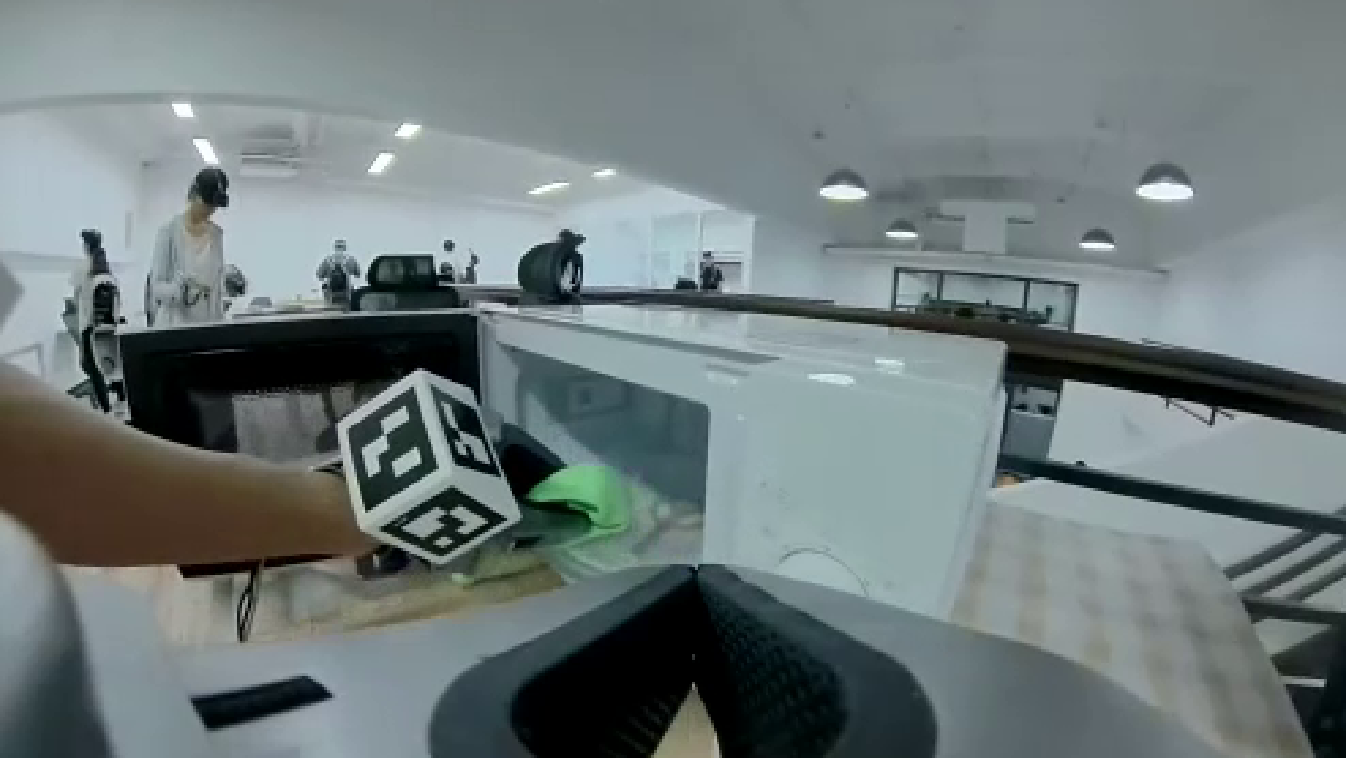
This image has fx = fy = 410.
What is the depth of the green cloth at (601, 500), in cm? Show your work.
Physical size ≈ 7.5 cm
Opposite edges: (550, 477), (632, 514)
Apparent size = √((632 − 550)² + (514 − 477)²) = 90 px
Depth = focal length × physical size / apparent size = 410 × 7.5 / 90 = 34.2 cm
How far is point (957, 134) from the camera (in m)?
3.736
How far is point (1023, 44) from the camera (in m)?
2.263
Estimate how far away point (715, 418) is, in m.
0.207
